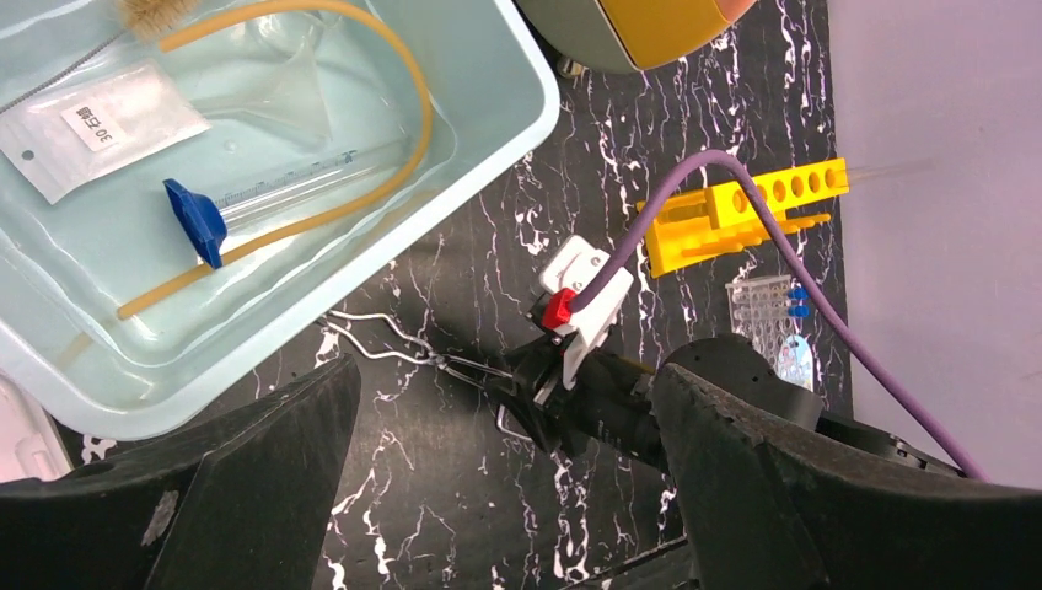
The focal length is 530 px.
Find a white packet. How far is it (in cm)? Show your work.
Position in the image: (98, 123)
Edge pixels: (79, 85), (119, 167)
Span in the image = √((119 - 79)² + (167 - 85)²) = 91 px
Physical span ≈ 5.2 cm
Depth = focal length × physical span / span in the image = 530 × 5.2 / 91 = 30.3 cm
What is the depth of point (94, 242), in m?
0.311
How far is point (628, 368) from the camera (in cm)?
33.3
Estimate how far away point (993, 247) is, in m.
0.634
